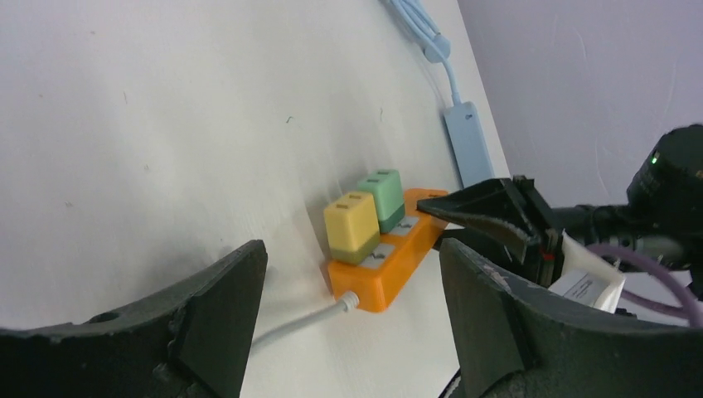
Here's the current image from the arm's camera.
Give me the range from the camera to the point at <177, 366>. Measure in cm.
7.5 centimetres.
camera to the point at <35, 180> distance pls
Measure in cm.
17.3 centimetres.
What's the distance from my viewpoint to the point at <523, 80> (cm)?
71.1 centimetres.
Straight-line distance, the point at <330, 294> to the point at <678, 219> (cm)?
25.8 centimetres.
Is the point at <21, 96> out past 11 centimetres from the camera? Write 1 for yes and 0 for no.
1
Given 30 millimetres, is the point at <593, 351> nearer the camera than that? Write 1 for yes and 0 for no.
0
